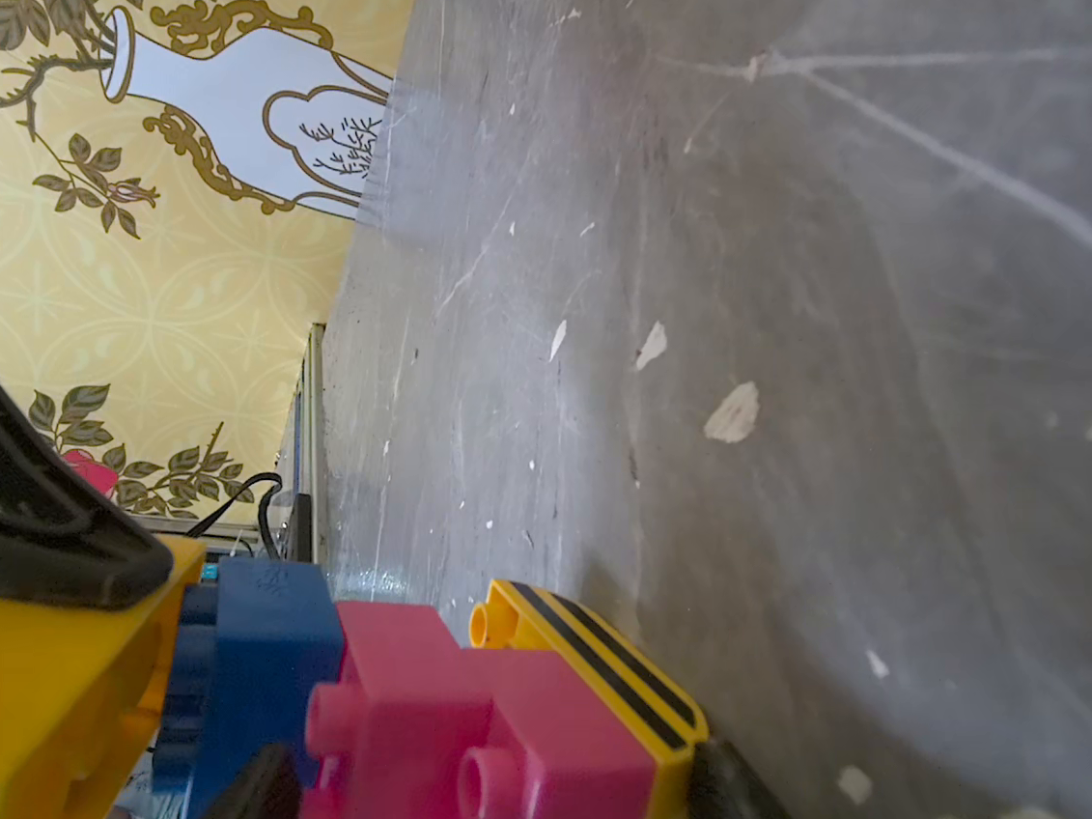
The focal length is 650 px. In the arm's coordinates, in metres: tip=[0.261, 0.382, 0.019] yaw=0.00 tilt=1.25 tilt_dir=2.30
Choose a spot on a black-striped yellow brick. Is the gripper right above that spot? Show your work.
Black-striped yellow brick: at (604, 678)
Going straight down, the gripper lands at: (492, 778)
Error right in the image ≈ 0.012 m
Error up in the image ≈ 0.014 m
Image right, in the arm's axes = (cos(yaw), sin(yaw)) = (cos(0.00), sin(0.00)) = (1.000, 0.000)
Image up, in the arm's axes = (-sin(yaw), cos(yaw)) = (0.000, 1.000)
Move = error right * image right + error up * image up = 0.012 * (1.000, 0.000) + 0.014 * (0.000, 1.000) = (0.012, 0.014) m
Goal = tip + move = (0.261, 0.382) + (0.012, 0.014) = (0.273, 0.396) m
Distance to move = sqrt(0.012^2 + 0.014^2) = 0.018 m
Lined up (within 0.02 m)? 0.018 < 0.02, so yes
